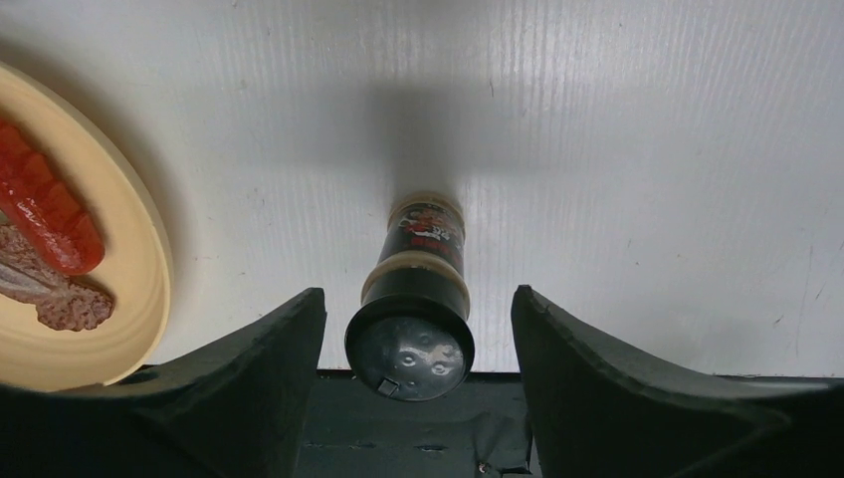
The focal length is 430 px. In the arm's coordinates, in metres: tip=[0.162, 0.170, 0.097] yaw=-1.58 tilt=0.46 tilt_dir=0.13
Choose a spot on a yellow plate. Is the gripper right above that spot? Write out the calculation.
Yellow plate: pixel (51, 360)
Spot straight below the gripper: (418, 294)
Offset right in the image ≈ -0.236 m
Offset up in the image ≈ -0.097 m
Image right, in the arm's axes = (cos(yaw), sin(yaw)) = (cos(-1.58), sin(-1.58)) = (-0.009, -1.000)
Image up, in the arm's axes = (-sin(yaw), cos(yaw)) = (1.000, -0.009)
Move = offset right × image right + offset up × image up = -0.236 × (-0.009, -1.000) + (-0.097) × (1.000, -0.009) = (-0.095, 0.237) m
New position = tip + move = (0.162, 0.170) + (-0.095, 0.237) = (0.067, 0.407) m
Distance to move = √((-0.095)² + 0.237²) = 0.255 m
Lined up (within 0.02 m)? 0.255 ≥ 0.02, so no
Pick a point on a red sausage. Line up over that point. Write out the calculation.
Red sausage: pixel (39, 206)
Spot straight below the gripper: (418, 294)
Offset right in the image ≈ -0.186 m
Offset up in the image ≈ 0.010 m
Image right, in the arm's axes = (cos(yaw), sin(yaw)) = (cos(-1.58), sin(-1.58)) = (-0.009, -1.000)
Image up, in the arm's axes = (-sin(yaw), cos(yaw)) = (1.000, -0.009)
Move = offset right × image right + offset up × image up = -0.186 × (-0.009, -1.000) + 0.010 × (1.000, -0.009) = (0.012, 0.186) m
New position = tip + move = (0.162, 0.170) + (0.012, 0.186) = (0.174, 0.356) m
Distance to move = √(0.012² + 0.186²) = 0.186 m
Lined up before moving (within 0.02 m)? 0.186 ≥ 0.02, so no
